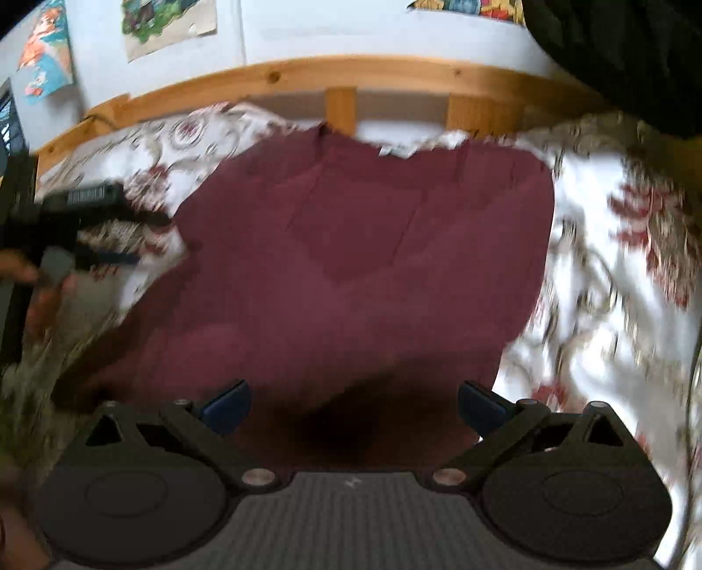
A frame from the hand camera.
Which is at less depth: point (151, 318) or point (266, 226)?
point (151, 318)

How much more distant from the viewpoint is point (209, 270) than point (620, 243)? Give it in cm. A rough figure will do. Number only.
9

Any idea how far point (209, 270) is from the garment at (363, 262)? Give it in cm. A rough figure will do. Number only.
16

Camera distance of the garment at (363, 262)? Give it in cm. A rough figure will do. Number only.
29

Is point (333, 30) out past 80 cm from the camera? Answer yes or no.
No

